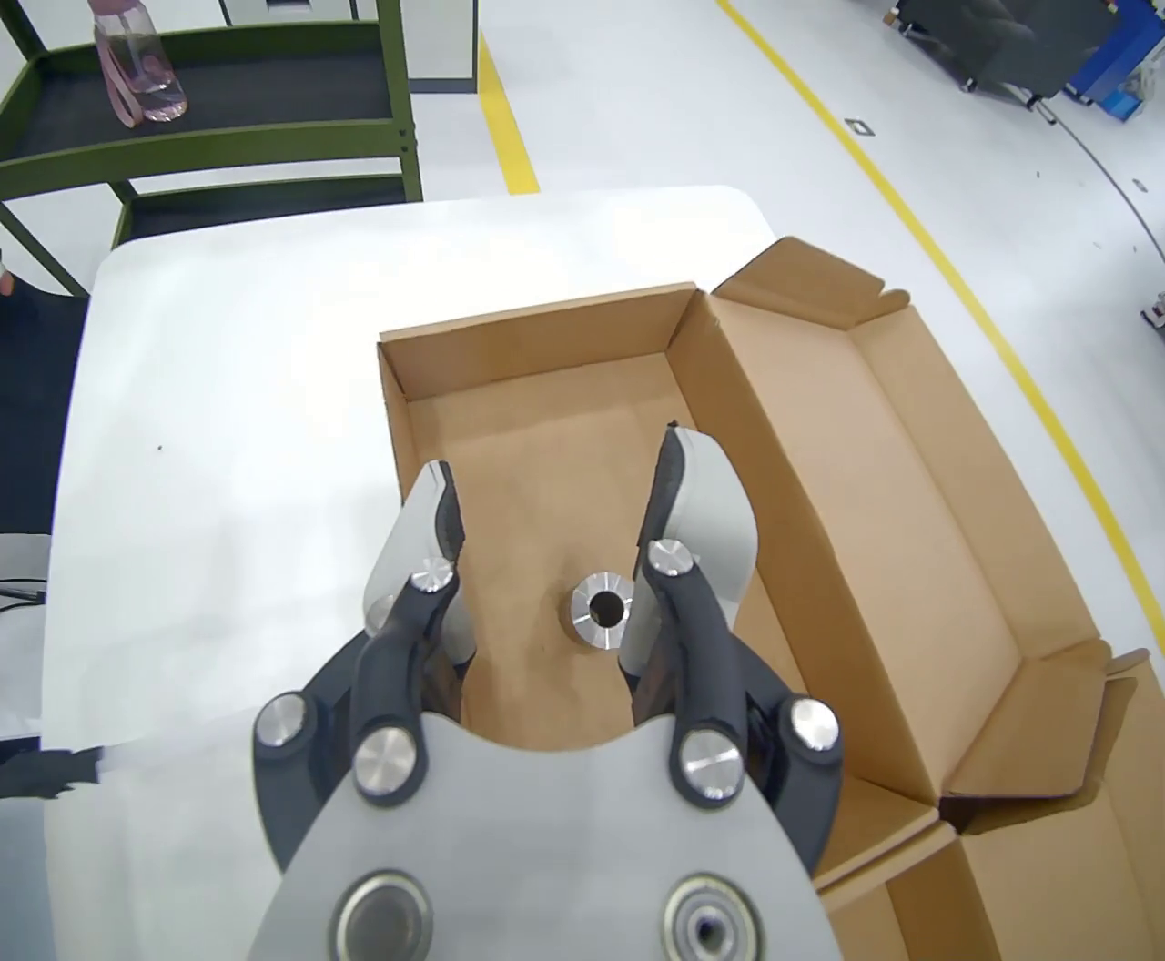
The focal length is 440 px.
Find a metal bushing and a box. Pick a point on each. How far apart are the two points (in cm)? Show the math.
Metal bushing: at (601, 601), depth: about 22.5 cm
Box: at (912, 591), depth: about 24.6 cm
Gap across the image: about 18.7 cm
Depth gap = 24.6 - 22.5 = 2.1 cm
Total distance = sqrt(gap across the image^2 + depth gap^2) = sqrt(18.7^2 + 2.1^2) = 18.8 cm
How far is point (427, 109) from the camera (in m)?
1.378
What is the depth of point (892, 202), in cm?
146.0
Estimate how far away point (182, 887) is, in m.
0.195
